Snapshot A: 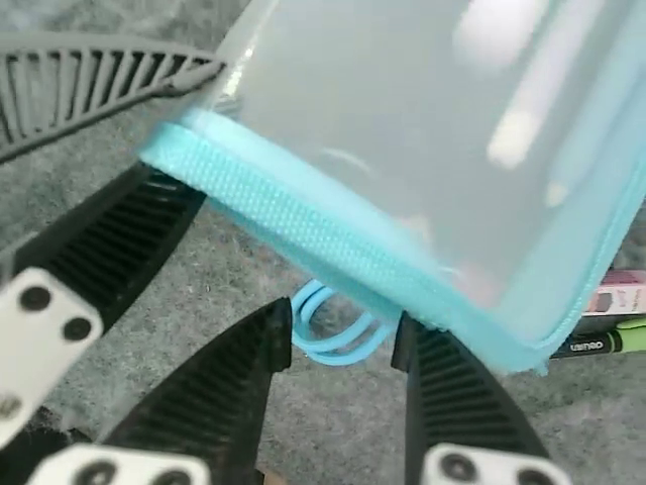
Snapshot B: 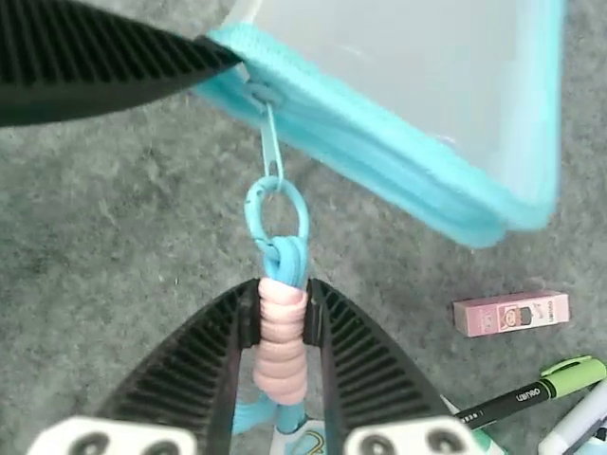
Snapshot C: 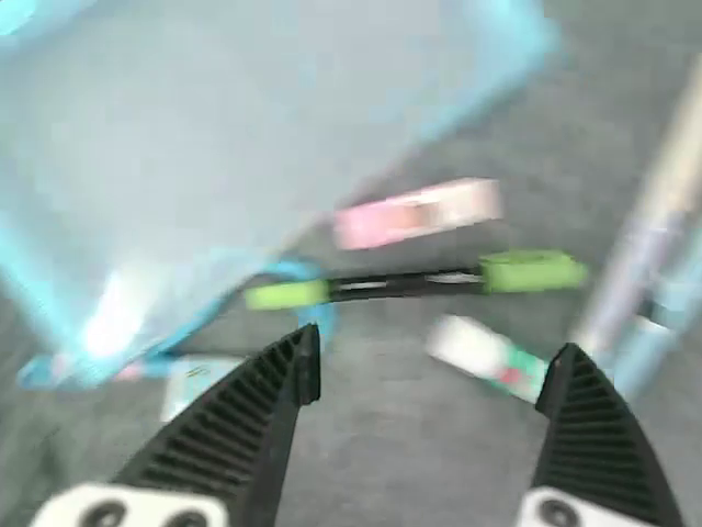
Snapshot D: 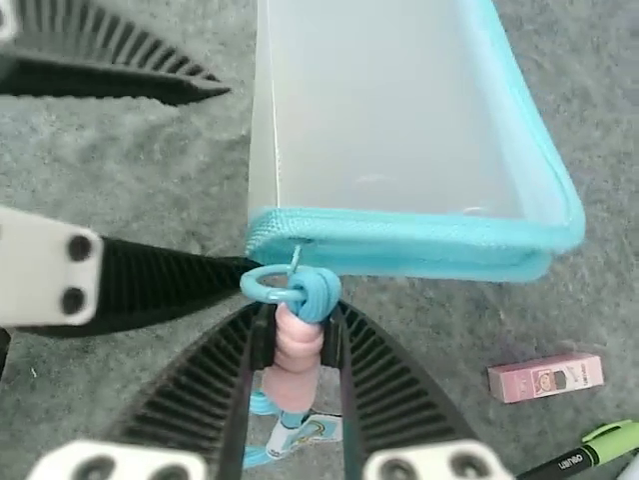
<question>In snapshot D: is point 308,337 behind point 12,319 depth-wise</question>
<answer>Yep.</answer>
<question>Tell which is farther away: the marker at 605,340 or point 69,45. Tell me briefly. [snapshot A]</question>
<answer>The marker at 605,340, by depth.</answer>
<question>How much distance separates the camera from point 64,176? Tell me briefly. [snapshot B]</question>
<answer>About 8.2 in.</answer>
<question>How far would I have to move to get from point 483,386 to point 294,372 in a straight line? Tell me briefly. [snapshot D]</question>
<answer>Estimated: 6.6 in.</answer>
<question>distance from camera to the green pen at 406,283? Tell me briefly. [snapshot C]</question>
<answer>Roughly 8.0 in.</answer>
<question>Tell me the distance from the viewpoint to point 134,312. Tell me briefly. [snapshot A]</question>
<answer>8.9 in from the camera.</answer>
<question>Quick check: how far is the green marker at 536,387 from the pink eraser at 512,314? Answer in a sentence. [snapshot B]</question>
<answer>I'd say 1.7 in.</answer>
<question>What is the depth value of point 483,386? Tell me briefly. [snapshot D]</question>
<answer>Roughly 10.0 in from the viewpoint.</answer>
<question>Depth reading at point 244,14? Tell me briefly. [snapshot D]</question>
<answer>About 10.0 in from the camera.</answer>
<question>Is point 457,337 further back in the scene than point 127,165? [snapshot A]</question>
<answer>Nope.</answer>
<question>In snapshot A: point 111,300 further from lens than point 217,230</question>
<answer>Nope.</answer>
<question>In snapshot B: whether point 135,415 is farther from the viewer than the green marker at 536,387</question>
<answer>Nope.</answer>
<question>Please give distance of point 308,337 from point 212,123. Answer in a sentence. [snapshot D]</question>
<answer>It comes to 6.5 in.</answer>
